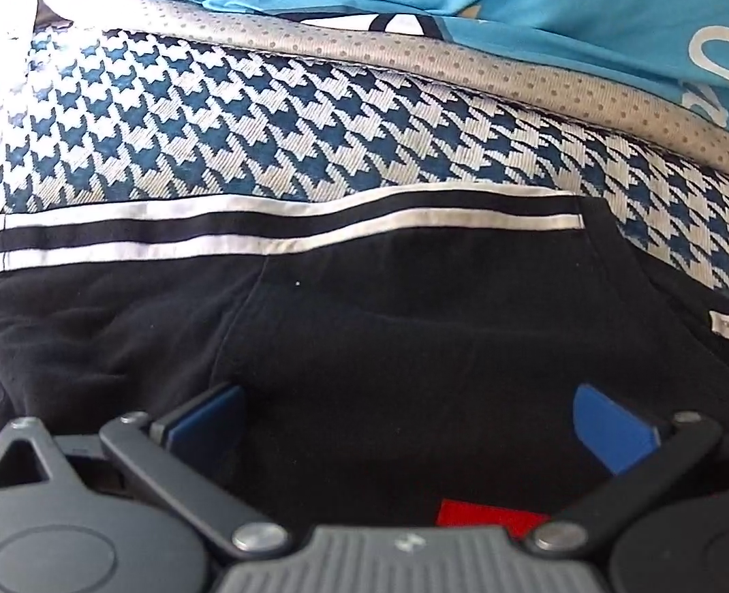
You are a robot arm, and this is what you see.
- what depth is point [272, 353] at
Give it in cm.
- Roughly 16.1 cm from the viewpoint.
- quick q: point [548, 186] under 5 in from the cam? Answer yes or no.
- no
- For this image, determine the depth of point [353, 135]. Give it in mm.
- Its depth is about 218 mm.
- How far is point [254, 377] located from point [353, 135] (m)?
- Somewhere around 0.118 m.
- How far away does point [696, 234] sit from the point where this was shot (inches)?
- About 8.0 in.
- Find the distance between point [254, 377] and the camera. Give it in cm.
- The depth is 15.7 cm.
